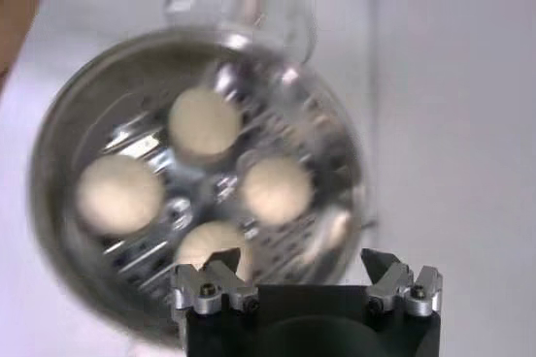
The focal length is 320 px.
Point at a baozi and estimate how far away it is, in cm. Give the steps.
Location: (204, 120)
Edge pixels: (172, 106), (232, 143)
Apparent size = √((232 - 172)² + (143 - 106)²) = 70 px
Actual size ≈ 7.6 cm
Depth = focal length · actual size / apparent size = 320 · 7.6 / 70 = 34.7 cm
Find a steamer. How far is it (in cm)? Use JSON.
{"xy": [51, 194], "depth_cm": 26.6}
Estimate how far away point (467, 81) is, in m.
0.435
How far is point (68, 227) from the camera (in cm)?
28.7
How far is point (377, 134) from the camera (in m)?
0.633
